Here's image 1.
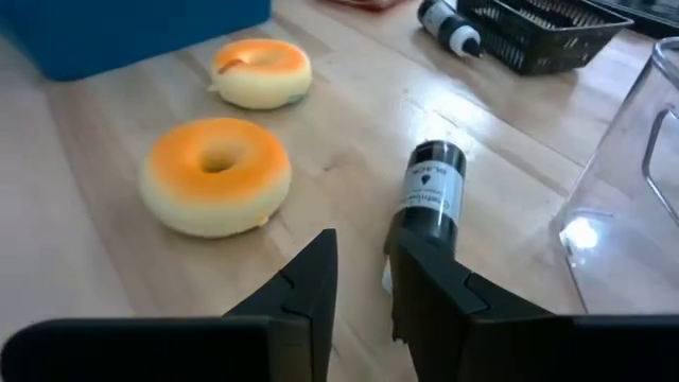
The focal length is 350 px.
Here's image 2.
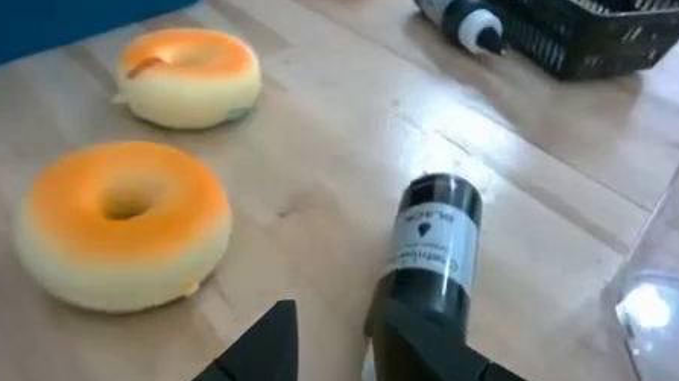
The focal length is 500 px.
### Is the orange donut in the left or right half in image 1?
Left

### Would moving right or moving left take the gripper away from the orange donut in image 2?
Right

